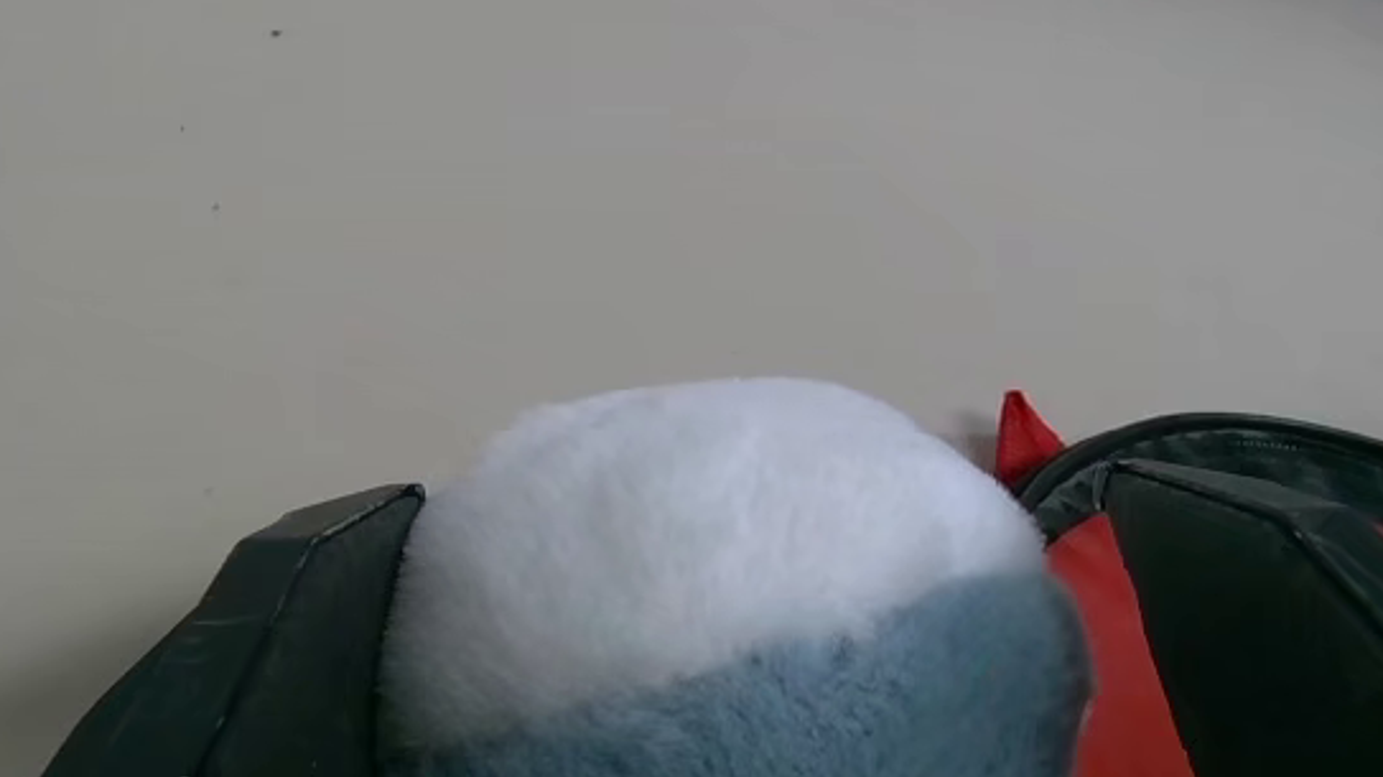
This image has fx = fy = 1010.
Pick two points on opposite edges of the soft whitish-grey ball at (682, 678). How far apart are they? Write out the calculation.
Real span ~ 6.1 cm
Edges: (382, 666), (1089, 695)
Apparent span = sqrt((1089 - 382)**2 + (695 - 666)**2) = 708 px
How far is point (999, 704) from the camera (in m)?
0.082
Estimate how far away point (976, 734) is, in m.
0.080
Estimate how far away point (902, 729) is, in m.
0.077
